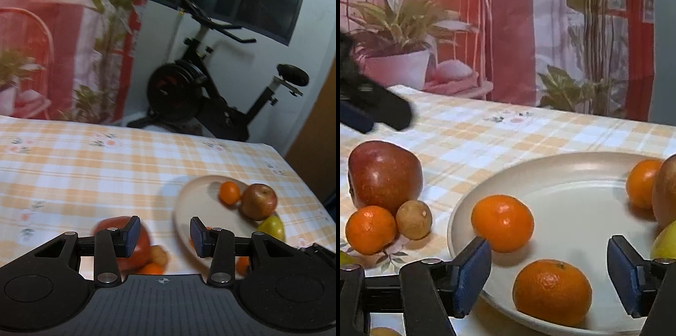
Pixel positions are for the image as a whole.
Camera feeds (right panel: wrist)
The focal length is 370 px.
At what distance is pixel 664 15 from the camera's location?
1.316 metres

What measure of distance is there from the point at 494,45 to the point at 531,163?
590 mm

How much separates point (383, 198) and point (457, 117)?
0.903ft

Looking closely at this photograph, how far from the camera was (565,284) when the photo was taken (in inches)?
6.40

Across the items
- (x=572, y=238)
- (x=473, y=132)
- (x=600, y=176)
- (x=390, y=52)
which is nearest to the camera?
(x=572, y=238)

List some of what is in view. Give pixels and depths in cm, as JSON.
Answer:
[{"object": "beige plate", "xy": [580, 186], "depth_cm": 29.7}, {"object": "small mandarin", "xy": [370, 230], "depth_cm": 23.1}, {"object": "brown fruit", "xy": [414, 219], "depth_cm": 24.9}]

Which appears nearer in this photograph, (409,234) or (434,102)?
(409,234)

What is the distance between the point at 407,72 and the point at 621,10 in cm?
57.4

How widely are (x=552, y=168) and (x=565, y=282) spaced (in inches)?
5.85

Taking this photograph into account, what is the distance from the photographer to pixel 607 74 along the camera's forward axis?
37.77 inches

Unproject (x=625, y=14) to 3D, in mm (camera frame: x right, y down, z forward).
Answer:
(309, -414, 909)

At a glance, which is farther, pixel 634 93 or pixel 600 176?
pixel 634 93

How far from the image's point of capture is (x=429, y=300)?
7.8cm

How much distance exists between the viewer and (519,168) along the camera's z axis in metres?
0.296

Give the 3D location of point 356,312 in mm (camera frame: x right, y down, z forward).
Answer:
(-33, 30, 71)

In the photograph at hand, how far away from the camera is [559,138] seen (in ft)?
1.373

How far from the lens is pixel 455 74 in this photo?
31.85 inches

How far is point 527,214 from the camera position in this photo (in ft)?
0.739
